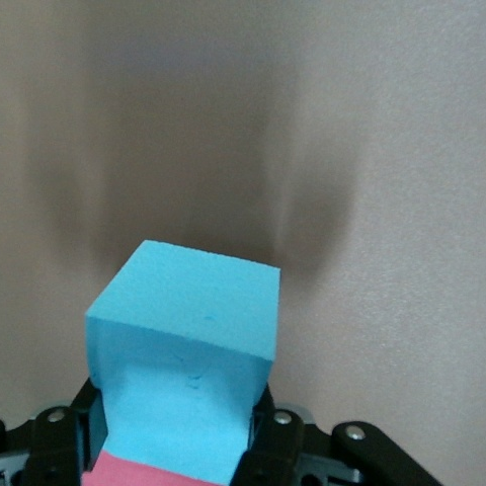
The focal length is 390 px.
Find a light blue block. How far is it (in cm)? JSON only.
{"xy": [179, 326], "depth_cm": 11.7}
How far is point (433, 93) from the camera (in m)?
0.141
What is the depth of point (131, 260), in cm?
14.5
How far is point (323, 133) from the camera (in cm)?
15.4
